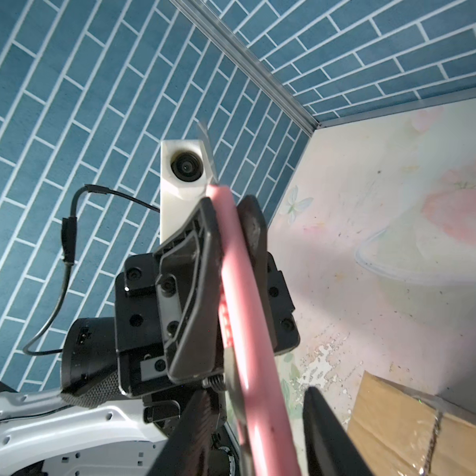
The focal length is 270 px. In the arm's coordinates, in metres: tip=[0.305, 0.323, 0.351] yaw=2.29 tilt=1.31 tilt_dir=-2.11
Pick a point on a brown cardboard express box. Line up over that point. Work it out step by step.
Brown cardboard express box: at (413, 435)
Going straight down, the gripper lands at: (440, 442)
Gap right in the image ≈ -0.016 m
Gap up in the image ≈ 0.006 m
Image right, in the arm's axes = (cos(yaw), sin(yaw)) = (cos(2.29), sin(2.29)) = (-0.659, 0.752)
Image up, in the arm's axes = (-sin(yaw), cos(yaw)) = (-0.752, -0.659)
Move = gap right * image right + gap up * image up = -0.016 * (-0.659, 0.752) + 0.006 * (-0.752, -0.659) = (0.006, -0.016) m
New position = tip + move = (0.305, 0.323) + (0.006, -0.016) = (0.311, 0.307) m
Distance to move = sqrt(0.006^2 + (-0.016)^2) = 0.017 m
Lined up before moving (within 0.02 m)? 0.017 < 0.02, so yes
